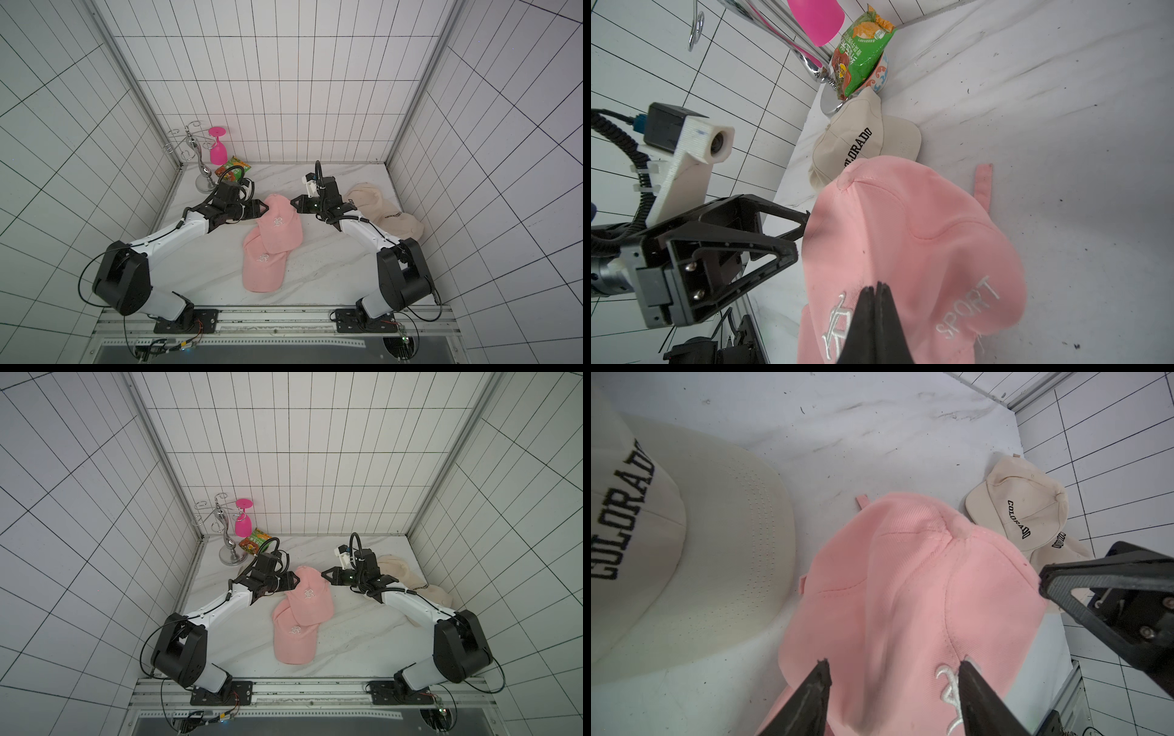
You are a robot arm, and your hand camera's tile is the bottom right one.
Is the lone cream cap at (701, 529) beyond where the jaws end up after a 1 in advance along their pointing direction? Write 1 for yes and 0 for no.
1
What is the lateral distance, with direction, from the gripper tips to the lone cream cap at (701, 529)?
Left 5.7 in.
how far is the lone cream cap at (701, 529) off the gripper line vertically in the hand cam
Up 1.3 in.
